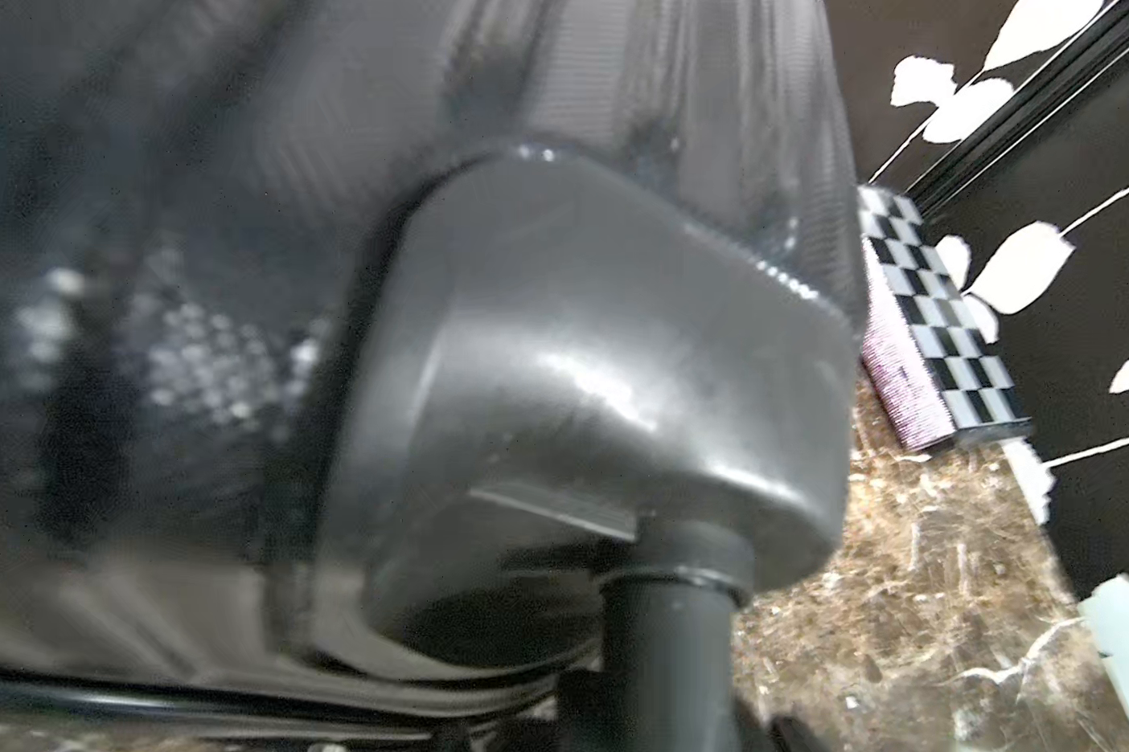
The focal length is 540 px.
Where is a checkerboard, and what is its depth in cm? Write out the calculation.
Position in the image: (965, 365)
Edge pixels: (876, 188), (995, 439)
Span in the image = √((995 − 876)² + (439 − 188)²) = 278 px
True span ≈ 27.0 cm
Depth = focal length × true span / span in the image = 540 × 27.0 / 278 = 52.4 cm
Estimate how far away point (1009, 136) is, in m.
0.572
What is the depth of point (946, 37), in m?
0.503
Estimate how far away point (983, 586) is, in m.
0.442
